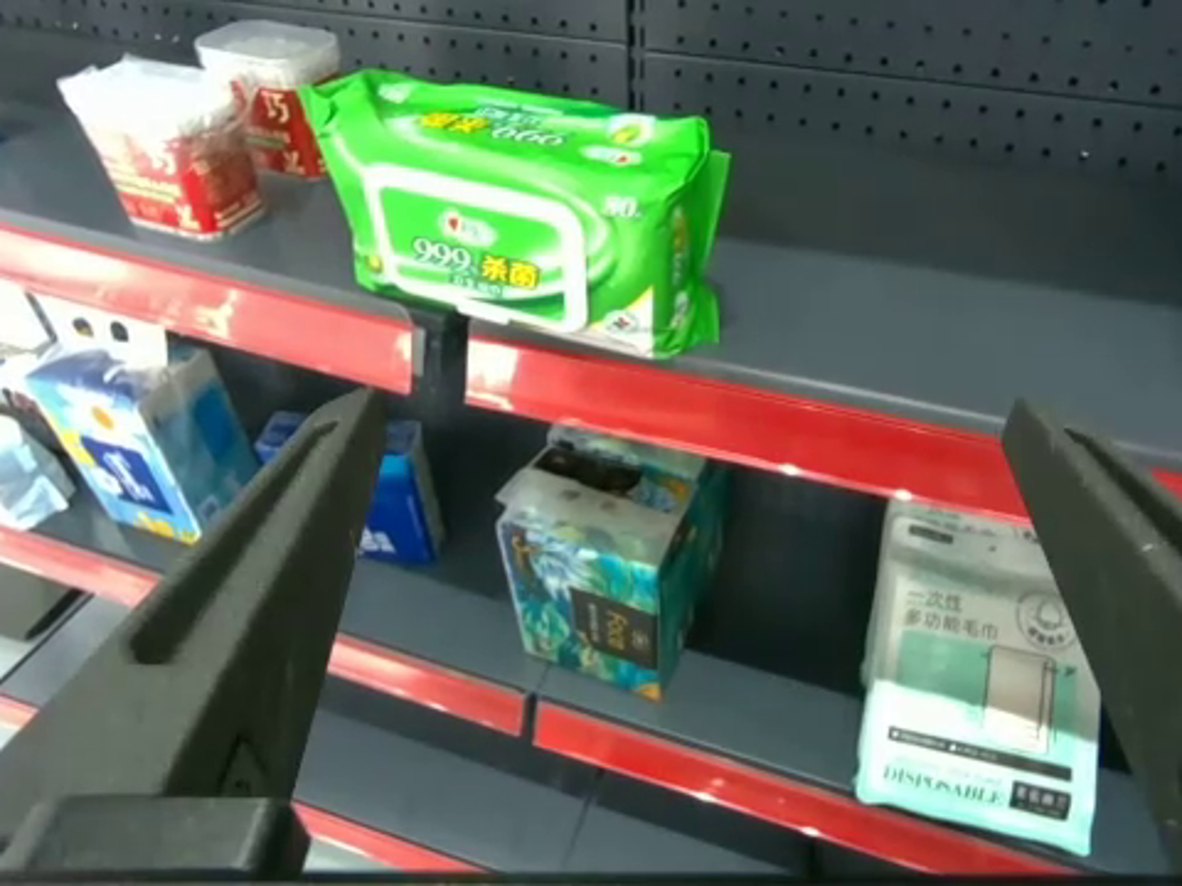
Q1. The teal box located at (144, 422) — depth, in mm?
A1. Maybe 722mm.

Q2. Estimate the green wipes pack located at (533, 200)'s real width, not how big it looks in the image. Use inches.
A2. About 4.3in.

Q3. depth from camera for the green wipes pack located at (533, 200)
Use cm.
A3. 35.7cm from the camera.

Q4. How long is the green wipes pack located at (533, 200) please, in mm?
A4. Best guess, 184mm.

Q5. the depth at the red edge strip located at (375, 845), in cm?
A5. Maybe 96.9cm.

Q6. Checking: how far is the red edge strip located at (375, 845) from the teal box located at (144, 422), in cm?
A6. I get 56.8cm.

